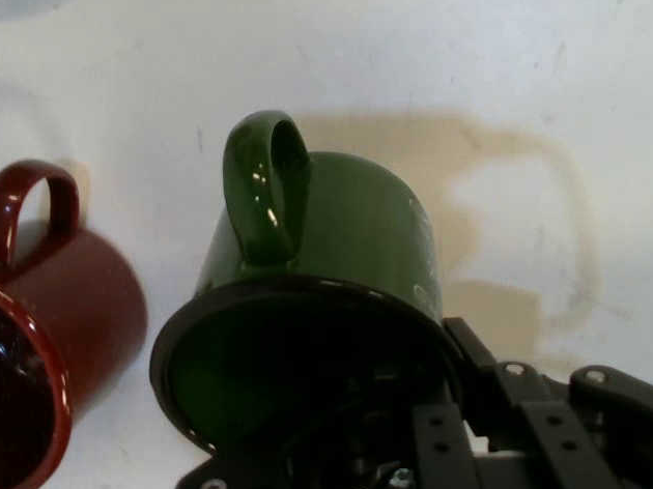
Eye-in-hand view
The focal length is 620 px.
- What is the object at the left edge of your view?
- A dark red mug
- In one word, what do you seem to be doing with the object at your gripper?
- Grasping
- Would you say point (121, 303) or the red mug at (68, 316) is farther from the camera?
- Point (121, 303), I'd say.
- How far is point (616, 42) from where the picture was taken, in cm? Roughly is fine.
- Estimated at 25 centimeters.
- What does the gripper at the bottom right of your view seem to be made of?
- Black plastic with metal screws
